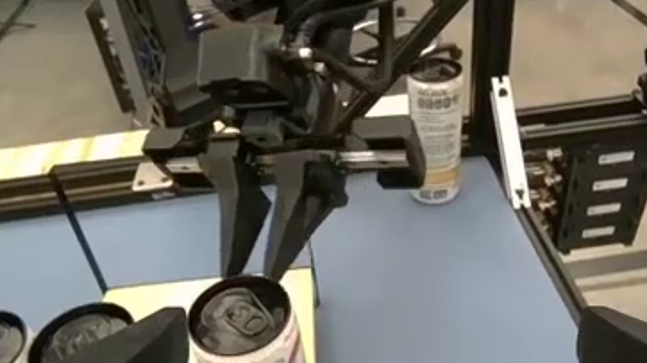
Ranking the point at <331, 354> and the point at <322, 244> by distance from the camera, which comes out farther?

The point at <322, 244>.

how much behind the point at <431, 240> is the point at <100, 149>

9.4 inches.

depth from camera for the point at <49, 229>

28.0 inches.

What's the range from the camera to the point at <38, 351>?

11.2 inches.

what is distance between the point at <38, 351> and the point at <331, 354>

11.1 inches.

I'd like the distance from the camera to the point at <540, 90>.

105.3 inches.

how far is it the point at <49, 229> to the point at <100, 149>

7.4 inches.

